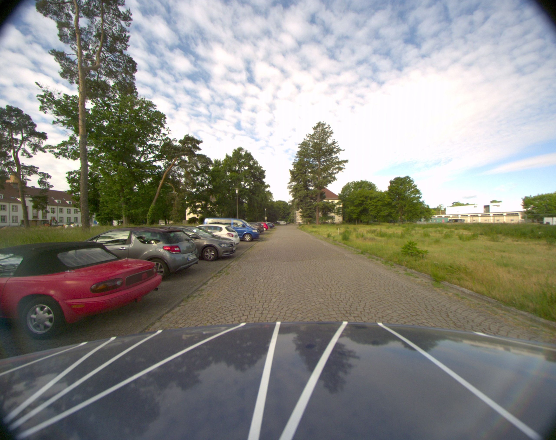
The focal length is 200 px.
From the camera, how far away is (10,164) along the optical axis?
34647 mm

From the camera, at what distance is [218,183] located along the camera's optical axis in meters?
64.5

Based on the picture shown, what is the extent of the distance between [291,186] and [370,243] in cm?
5112

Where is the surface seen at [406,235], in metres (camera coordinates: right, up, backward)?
(10.15, -1.27, -15.50)

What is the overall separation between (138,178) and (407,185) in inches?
2233

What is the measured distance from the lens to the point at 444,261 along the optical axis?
7334 millimetres

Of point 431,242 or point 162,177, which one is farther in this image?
point 162,177

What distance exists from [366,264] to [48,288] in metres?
8.66

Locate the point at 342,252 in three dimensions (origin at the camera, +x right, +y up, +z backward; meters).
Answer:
(3.70, -1.84, -11.18)

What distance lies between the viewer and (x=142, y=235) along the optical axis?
5500 mm

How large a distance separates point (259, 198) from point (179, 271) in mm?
60671

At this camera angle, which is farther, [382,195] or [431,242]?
[382,195]

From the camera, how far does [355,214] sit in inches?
2452

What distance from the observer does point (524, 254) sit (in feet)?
29.3

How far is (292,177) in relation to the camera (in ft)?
190

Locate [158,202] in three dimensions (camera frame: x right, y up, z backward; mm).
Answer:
(-24605, 3548, -40833)

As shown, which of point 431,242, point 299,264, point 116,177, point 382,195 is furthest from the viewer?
point 382,195

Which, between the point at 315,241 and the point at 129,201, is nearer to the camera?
the point at 315,241

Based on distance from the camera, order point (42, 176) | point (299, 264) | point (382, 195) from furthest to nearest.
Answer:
point (382, 195) > point (42, 176) > point (299, 264)

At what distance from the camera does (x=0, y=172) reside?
33078 mm

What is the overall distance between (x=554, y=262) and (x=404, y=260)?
6115 mm

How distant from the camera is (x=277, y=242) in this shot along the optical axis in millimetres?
16168

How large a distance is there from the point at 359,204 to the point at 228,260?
66619 mm
